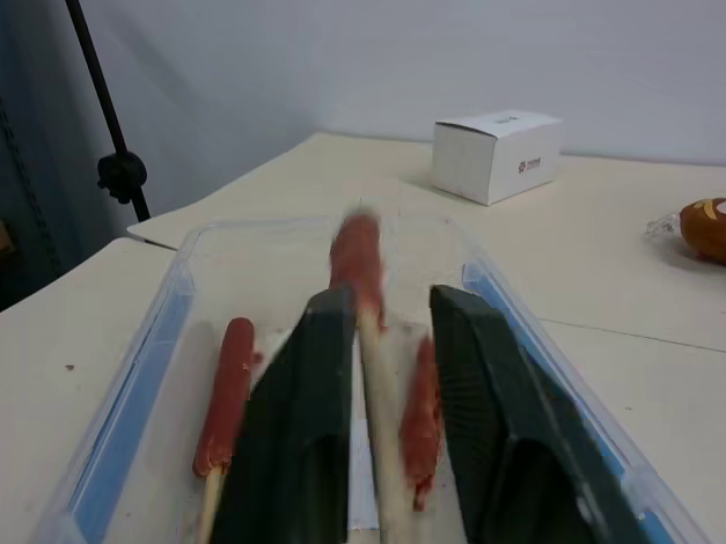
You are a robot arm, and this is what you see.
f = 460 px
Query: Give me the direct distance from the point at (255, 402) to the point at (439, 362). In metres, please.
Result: roughly 0.037 m
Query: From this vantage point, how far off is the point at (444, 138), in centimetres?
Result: roughly 44.7 cm
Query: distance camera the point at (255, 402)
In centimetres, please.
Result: roughly 6.4 cm
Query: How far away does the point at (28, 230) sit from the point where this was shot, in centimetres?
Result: roughly 80.2 cm
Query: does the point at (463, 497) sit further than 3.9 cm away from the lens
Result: yes
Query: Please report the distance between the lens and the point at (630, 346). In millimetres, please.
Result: roughly 244 mm
